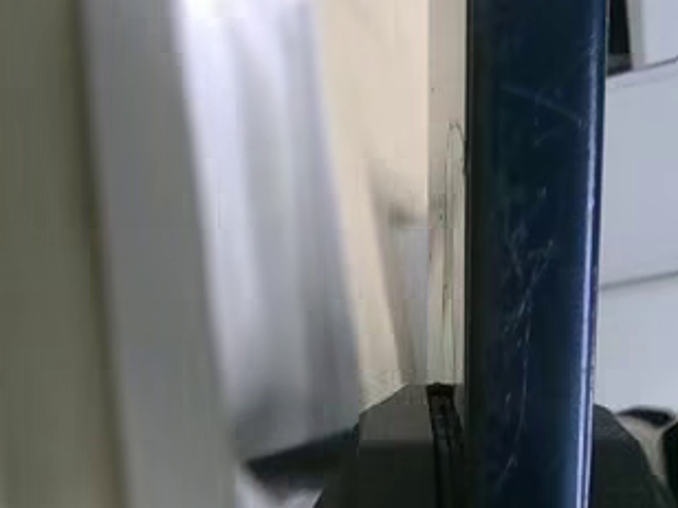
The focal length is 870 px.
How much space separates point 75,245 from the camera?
0.164 metres

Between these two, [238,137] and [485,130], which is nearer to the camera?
[485,130]

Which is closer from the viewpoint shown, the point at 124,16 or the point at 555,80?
the point at 555,80

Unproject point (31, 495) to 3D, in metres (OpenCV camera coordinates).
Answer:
(-0.049, 0.039, 0.138)

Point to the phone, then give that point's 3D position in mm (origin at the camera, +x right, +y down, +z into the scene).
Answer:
(538, 135), at (15, -9, 65)

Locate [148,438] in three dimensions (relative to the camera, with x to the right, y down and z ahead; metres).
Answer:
(-0.037, 0.036, 0.169)

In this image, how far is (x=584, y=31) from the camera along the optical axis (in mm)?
65

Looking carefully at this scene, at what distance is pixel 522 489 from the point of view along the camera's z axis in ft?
0.205

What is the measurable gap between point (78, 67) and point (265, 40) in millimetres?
108

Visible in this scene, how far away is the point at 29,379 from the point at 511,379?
103mm

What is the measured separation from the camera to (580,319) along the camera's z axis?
6.3 cm

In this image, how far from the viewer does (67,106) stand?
17.1cm

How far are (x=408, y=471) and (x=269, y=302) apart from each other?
16.8cm

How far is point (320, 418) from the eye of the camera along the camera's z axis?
256 mm

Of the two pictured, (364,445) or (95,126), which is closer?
(364,445)

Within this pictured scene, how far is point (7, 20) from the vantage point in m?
0.162

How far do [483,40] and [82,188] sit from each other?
0.394 feet

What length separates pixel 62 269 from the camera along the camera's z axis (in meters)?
0.159
